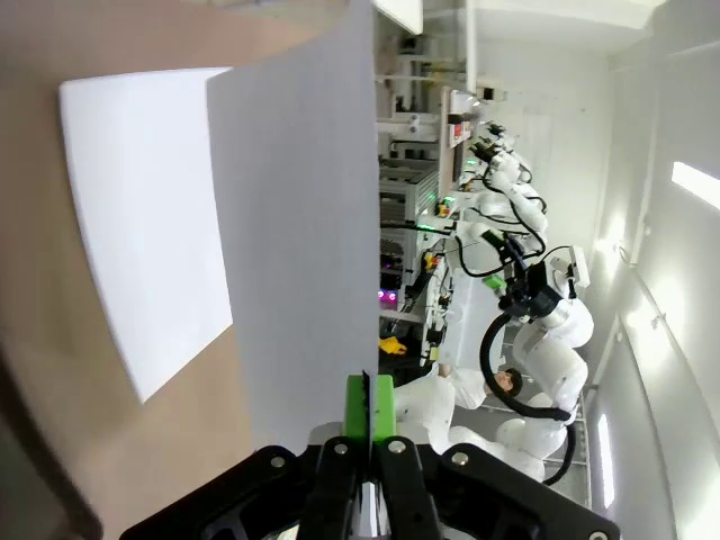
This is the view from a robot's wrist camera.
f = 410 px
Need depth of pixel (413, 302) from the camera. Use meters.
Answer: Roughly 2.75m
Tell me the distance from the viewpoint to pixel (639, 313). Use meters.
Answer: Roughly 3.09m
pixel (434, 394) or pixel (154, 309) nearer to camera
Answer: Pixel (154, 309)
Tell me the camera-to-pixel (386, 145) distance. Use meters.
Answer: Roughly 3.64m
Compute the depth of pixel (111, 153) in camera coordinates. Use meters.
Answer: Roughly 0.27m
